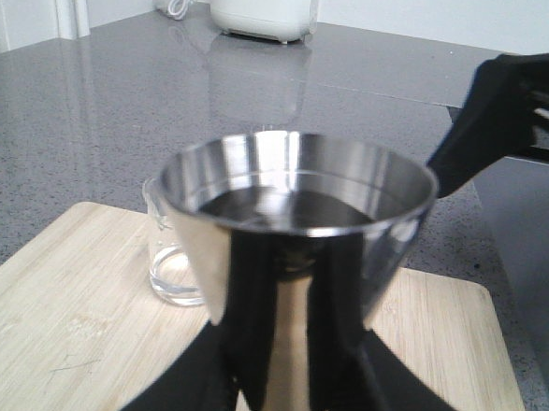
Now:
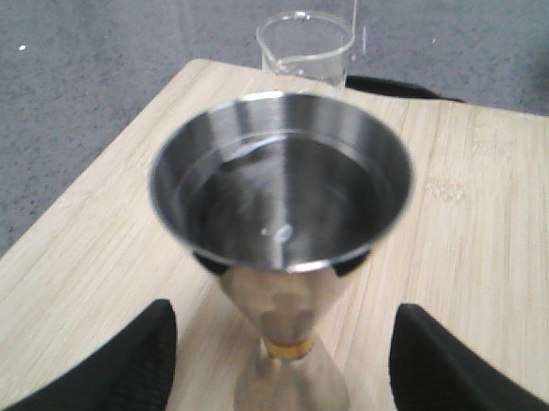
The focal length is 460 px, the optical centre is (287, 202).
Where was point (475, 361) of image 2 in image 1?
on the gripper
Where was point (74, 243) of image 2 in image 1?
out of view
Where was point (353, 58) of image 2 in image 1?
hidden
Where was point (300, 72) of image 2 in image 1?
hidden
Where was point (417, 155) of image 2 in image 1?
hidden
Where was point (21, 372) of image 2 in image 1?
out of view
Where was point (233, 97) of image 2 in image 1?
[118, 245]
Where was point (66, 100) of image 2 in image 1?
out of view
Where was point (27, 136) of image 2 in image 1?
out of view
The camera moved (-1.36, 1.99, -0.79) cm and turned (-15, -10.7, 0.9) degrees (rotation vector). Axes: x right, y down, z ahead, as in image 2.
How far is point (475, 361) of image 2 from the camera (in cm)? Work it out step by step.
In image 1: it moves with the camera, so can't triangulate
Estimated depth ≈ 8.8 cm
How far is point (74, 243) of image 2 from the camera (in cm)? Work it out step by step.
In image 1: out of view, so can't triangulate
Estimated depth ≈ 21.7 cm
